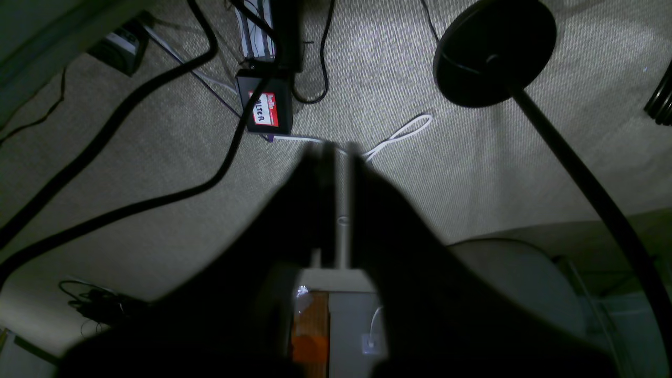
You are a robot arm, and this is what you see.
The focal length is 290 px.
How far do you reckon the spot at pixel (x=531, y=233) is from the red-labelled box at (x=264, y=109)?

around 109.0 centimetres

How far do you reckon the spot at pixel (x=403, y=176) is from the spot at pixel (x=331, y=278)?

around 81.3 centimetres

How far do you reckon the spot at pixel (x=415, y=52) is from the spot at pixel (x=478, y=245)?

around 82.8 centimetres

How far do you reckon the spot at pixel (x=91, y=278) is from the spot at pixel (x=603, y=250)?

around 237.7 centimetres

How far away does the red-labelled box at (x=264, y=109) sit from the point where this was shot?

around 59.0 centimetres

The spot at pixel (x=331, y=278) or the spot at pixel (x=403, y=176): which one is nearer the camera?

the spot at pixel (x=403, y=176)

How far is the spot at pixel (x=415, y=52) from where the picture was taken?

around 59.1 centimetres

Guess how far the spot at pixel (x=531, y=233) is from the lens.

around 110.8 centimetres

